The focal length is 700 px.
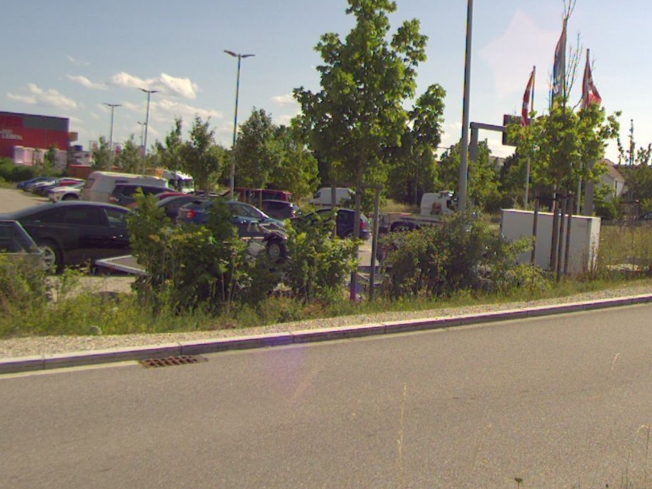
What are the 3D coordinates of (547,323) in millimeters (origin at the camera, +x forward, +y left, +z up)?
(7705, -2490, -858)

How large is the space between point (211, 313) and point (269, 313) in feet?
2.90

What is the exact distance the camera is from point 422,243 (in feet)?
39.9

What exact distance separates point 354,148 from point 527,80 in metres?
21.0

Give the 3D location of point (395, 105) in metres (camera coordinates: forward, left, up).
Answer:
(12.06, -1.20, 2.33)

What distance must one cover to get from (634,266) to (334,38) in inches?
350

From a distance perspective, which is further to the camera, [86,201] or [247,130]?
[86,201]

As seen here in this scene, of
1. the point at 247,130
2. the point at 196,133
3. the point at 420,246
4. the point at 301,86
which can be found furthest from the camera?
the point at 196,133

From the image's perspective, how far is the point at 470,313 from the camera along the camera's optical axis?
8.15 meters

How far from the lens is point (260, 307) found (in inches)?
327

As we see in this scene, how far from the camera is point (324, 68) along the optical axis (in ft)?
36.7

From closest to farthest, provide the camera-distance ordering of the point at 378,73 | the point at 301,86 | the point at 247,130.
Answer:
1. the point at 378,73
2. the point at 301,86
3. the point at 247,130

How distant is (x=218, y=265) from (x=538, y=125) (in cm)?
800

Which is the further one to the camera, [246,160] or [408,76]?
[246,160]

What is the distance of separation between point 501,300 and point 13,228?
325 inches

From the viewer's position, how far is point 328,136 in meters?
11.0

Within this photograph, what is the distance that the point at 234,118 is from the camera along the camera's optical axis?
31576 millimetres

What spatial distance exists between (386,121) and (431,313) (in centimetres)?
393

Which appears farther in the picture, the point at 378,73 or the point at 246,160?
the point at 246,160

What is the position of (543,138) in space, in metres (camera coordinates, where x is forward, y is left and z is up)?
(13.56, -4.34, 2.02)

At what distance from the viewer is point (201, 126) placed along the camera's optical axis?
119 feet

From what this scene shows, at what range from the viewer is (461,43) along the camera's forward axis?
41.8 feet

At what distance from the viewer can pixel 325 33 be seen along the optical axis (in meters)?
11.7
